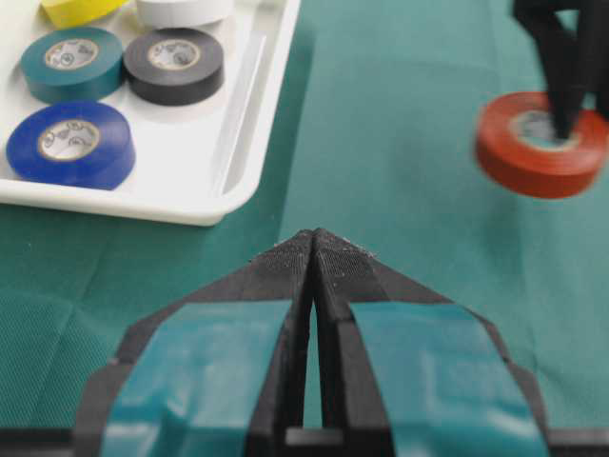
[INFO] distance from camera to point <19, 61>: 443 millimetres
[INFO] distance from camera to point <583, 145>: 305 millimetres
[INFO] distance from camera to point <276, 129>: 420 millimetres
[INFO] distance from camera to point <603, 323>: 328 millimetres
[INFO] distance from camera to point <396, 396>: 73 millimetres
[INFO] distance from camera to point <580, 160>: 300 millimetres
